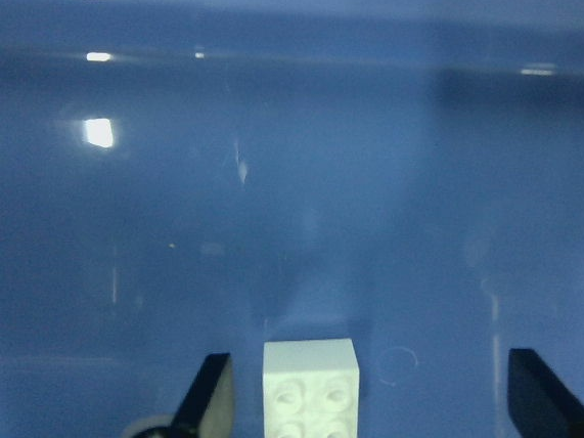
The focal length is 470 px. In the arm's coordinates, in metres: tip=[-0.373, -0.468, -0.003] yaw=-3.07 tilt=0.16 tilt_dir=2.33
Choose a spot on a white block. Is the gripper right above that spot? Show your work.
White block: pixel (310, 376)
Where the gripper would land: (362, 351)
Gap right in the picture ~ -0.020 m
Gap up in the picture ~ 0.004 m
Picture right, in the arm's axes = (cos(yaw), sin(yaw)) = (cos(-3.07), sin(-3.07)) = (-0.997, -0.072)
Picture up, in the arm's axes = (-sin(yaw), cos(yaw)) = (0.072, -0.997)
Move = gap right * picture right + gap up * picture up = -0.020 * (-0.997, -0.072) + 0.004 * (0.072, -0.997) = (0.020, -0.003) m
Goal = tip + move = (-0.373, -0.468) + (0.020, -0.003) = (-0.353, -0.471) m
Length of the move = sqrt(0.020**2 + (-0.003)**2) = 0.02022 m
Lined up (within 0.02 m)? 0.02022 >= 0.02, so no
